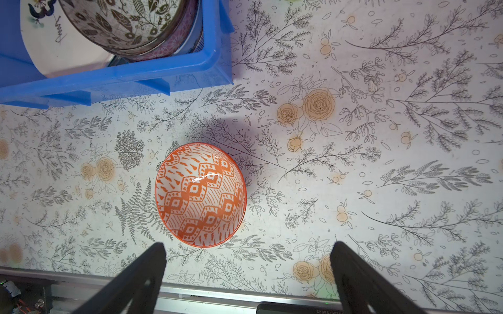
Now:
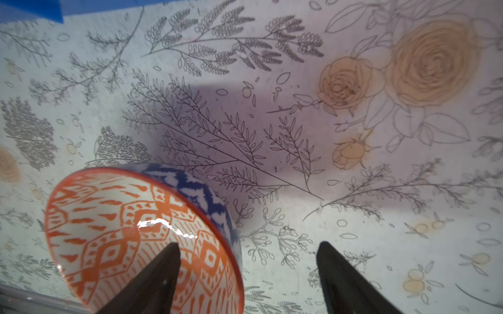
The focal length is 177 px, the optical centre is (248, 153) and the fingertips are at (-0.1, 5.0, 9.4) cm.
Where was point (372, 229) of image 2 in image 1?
[313, 183]
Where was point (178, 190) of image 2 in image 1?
[225, 158]
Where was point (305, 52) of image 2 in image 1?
[270, 102]
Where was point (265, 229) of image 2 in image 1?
[258, 191]
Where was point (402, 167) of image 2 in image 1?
[318, 148]
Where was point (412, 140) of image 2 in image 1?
[319, 135]
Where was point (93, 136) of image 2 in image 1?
[166, 147]
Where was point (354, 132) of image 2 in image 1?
[294, 133]
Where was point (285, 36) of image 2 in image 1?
[261, 97]
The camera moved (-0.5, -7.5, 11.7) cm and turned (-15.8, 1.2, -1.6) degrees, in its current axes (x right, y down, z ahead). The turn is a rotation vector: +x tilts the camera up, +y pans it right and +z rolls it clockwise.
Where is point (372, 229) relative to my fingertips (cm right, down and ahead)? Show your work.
In image 1: (313, 183)
Lens distortion: small
With the camera's turn undone = (313, 183) rotated by (15.8, -1.2, 1.6) degrees = (308, 136)
Shift in y = 136 - 229 = -93 px
Pixels from centre = 136 - 153 = -17 px
Depth = (focal length · move down - pixels from centre · move ahead) / shift = (177 · (-7.5) - (-17) · 11.7) / (-93) = (-1327.5 - (-198.9)) / (-93) = -1128.6 / (-93) = 12.1 cm
Right of the camera ≈ 8.5 cm
Down from the camera ≈ 5.0 cm
Offset = (right, down, depth) - fingertips = (8.5, 5.0, 12.1) - (-0.1, 5.0, 9.4) = (8.6, 0.0, 2.7) cm
If I closed now, would that point be between the fingertips? no
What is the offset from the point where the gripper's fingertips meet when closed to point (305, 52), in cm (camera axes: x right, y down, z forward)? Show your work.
In image 1: (270, 102)
Lens distortion: small
With the camera's turn undone = (270, 102) rotated by (15.8, -1.2, 1.6) degrees = (271, 44)
Shift in x = 271 - 305 = -34 px
Pixels from centre = 271 - 248 = 23 px
Depth = (focal length · move right - pixels from centre · move ahead) / shift = (177 · (-0.5) - 23 · 11.7) / (-34) = (-88.5 - 269.1) / (-34) = -357.6 / (-34) = 10.5 cm
Right of the camera ≈ 3.4 cm
Down from the camera ≈ -5.6 cm
Offset = (right, down, depth) - fingertips = (3.4, -5.6, 10.5) - (-0.1, 5.0, 9.4) = (3.5, -10.6, 1.1) cm
If I closed now, would that point be between the fingertips? no
